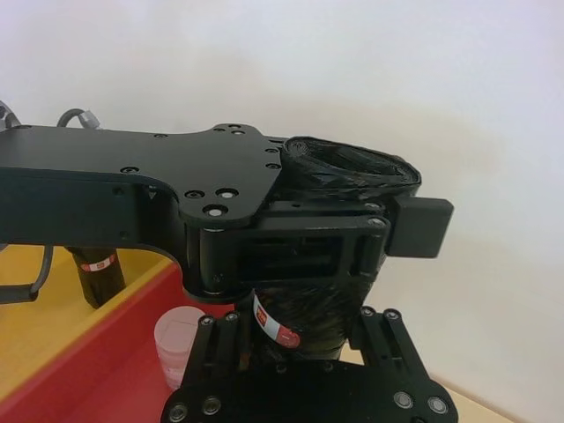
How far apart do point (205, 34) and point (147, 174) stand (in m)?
0.22

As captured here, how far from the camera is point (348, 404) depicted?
0.10 m

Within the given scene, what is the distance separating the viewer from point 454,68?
19.7cm

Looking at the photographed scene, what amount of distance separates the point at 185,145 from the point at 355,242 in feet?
0.22

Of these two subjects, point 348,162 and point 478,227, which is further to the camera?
point 478,227

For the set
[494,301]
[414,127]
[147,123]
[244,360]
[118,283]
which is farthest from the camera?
[118,283]

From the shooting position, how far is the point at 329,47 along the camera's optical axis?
0.745 ft

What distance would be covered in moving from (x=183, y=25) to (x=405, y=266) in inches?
10.31

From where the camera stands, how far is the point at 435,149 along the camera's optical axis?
223mm

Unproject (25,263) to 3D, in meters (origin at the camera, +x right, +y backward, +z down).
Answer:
(-0.324, -0.431, 0.065)

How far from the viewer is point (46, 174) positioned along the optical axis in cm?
9.1

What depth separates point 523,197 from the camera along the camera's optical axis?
0.688 feet

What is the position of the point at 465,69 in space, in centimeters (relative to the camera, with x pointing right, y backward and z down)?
(10.3, -19.4, -8.1)

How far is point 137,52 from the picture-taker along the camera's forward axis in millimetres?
309

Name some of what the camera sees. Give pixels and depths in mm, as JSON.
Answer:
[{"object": "sticker", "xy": [274, 329], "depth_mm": 129}]

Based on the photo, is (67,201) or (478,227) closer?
(67,201)

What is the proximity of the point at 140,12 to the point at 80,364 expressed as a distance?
0.31m

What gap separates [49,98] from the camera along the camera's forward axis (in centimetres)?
40.5
